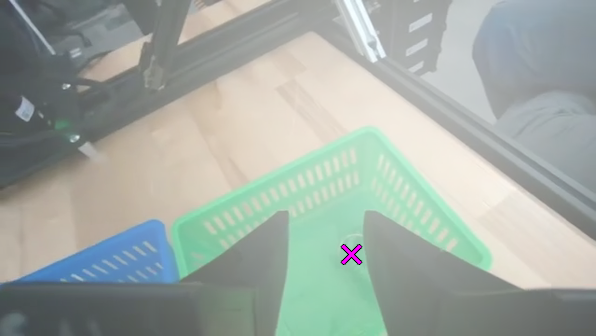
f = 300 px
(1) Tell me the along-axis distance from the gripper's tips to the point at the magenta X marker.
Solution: 84 millimeters
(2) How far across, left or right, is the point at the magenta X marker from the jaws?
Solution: Right by 25 millimeters
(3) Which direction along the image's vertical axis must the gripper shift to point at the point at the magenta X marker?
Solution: Down
